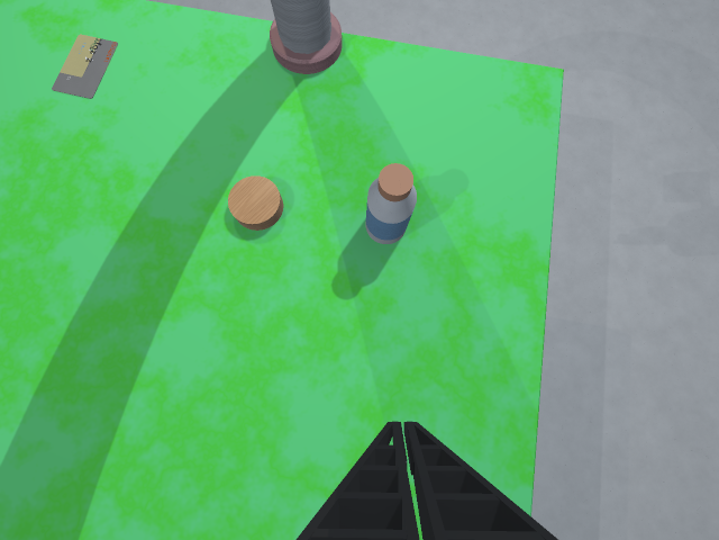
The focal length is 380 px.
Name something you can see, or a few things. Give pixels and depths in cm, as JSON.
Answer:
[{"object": "cylinder", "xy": [255, 203], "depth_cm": 41.4}, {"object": "bottle", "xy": [390, 204], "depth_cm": 33.7}, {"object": "card", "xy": [84, 66], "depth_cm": 47.5}]

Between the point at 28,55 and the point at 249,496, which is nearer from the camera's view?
the point at 249,496

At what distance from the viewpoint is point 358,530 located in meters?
0.079

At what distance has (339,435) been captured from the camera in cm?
37.8

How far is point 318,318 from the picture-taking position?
0.405 metres

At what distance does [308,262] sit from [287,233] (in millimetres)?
42

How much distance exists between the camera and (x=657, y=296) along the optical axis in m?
1.194

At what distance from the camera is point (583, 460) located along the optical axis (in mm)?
1080

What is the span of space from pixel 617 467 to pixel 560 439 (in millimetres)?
172

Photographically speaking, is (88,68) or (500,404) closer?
(500,404)

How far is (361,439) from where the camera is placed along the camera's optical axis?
1.239ft

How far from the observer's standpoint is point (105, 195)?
43.6cm

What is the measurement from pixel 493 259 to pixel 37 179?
53.3 centimetres

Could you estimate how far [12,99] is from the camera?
1.523 feet

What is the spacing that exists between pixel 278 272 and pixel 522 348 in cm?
27.5

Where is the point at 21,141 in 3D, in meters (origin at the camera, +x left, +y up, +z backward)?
(0.403, 0.153, -0.451)

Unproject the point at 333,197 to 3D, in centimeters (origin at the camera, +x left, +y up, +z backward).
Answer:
(3.1, 8.4, -43.8)

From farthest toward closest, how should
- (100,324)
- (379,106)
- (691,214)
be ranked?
(691,214)
(379,106)
(100,324)
